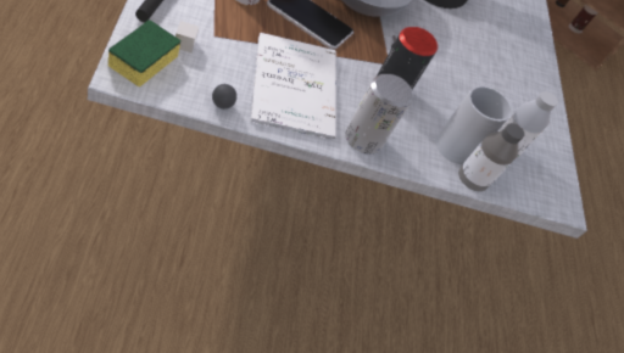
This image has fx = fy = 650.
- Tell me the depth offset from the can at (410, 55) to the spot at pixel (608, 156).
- 133.7 centimeters
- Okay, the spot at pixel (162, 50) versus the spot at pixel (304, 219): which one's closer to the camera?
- the spot at pixel (162, 50)
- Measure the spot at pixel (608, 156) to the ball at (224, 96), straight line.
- 182.8 centimeters
